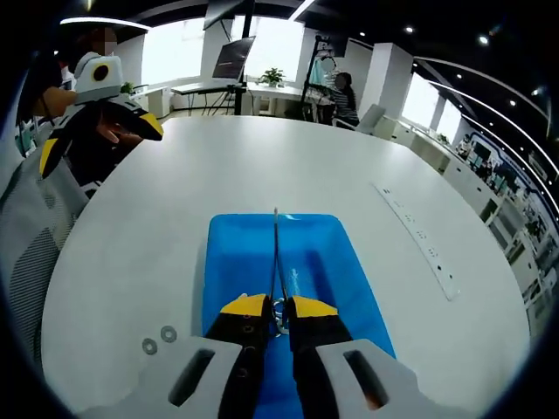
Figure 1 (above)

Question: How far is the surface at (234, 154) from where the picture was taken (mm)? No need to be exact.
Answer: 363 millimeters

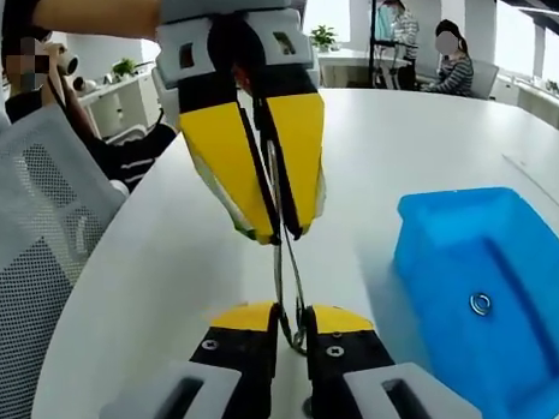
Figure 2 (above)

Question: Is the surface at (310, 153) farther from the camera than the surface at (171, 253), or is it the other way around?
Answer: The surface at (171, 253)

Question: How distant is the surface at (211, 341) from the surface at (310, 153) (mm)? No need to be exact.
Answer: 69 millimeters

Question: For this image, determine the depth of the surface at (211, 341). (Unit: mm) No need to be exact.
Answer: 75 millimeters

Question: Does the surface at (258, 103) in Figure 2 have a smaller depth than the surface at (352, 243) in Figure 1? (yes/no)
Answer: Yes

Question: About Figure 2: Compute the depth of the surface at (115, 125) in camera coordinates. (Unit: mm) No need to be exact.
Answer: 2934 millimeters

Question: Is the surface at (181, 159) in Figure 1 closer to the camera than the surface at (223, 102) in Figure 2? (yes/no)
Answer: No

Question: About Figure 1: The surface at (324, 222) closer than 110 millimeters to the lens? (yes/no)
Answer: No

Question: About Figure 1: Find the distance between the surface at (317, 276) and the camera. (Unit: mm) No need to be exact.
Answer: 182 millimeters

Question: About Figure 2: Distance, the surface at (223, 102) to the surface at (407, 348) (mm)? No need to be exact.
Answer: 159 millimeters

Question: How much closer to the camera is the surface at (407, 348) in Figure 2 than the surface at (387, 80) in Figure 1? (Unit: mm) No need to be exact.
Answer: 2508 millimeters

